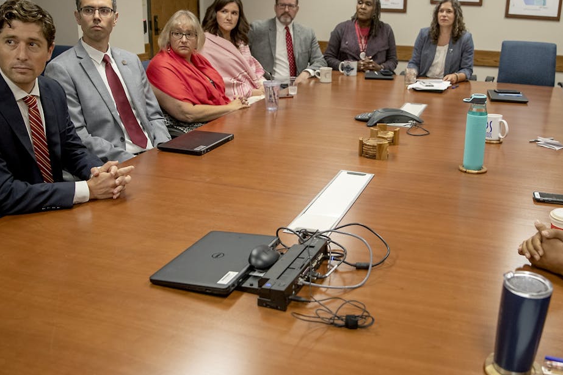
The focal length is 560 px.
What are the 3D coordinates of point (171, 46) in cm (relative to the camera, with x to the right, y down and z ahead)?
(-64, -83, 328)

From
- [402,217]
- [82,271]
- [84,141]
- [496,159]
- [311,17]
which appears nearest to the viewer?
[82,271]

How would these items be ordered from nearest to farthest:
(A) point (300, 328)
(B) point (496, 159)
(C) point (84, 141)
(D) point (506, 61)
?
(A) point (300, 328) < (B) point (496, 159) < (C) point (84, 141) < (D) point (506, 61)

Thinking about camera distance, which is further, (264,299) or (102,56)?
(102,56)

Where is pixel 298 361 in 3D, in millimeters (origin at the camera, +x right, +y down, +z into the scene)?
(33, 315, 1017)

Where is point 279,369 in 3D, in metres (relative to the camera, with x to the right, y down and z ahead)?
(0.00, 0.32, 1.00)

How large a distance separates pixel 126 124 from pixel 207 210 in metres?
1.32

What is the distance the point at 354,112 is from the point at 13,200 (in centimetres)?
181

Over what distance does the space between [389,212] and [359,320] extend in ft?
1.90

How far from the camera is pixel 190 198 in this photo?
1.78m

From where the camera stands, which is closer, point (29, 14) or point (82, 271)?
point (82, 271)

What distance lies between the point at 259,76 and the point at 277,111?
1.18 m

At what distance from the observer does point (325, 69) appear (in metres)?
3.96

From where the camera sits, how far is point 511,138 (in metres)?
2.49

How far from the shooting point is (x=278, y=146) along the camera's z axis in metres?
2.35

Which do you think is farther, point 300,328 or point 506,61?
point 506,61

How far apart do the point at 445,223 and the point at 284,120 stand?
4.61 feet

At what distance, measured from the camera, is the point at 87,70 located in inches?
104

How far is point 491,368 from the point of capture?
0.97 metres

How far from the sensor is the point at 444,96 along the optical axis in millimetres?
3486

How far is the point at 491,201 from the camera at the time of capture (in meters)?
1.74

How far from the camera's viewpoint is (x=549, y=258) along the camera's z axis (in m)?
1.30

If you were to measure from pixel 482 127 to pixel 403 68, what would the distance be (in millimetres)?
4519
